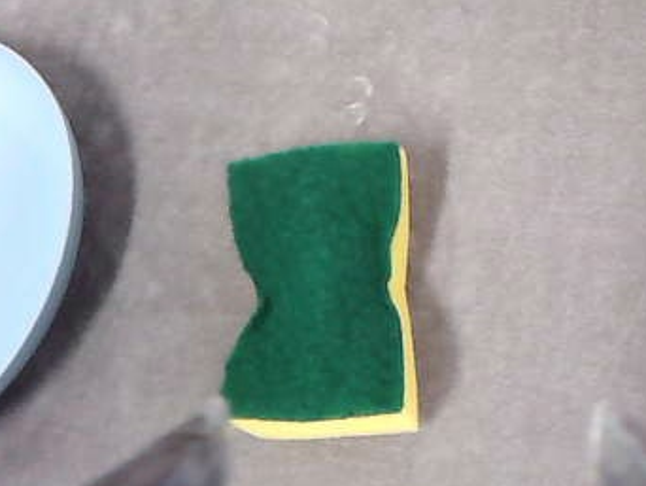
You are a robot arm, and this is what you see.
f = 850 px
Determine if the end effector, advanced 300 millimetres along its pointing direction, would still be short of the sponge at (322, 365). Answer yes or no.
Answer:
no
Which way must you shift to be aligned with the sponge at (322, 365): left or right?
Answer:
left
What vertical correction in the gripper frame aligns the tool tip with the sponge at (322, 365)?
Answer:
62 millimetres down
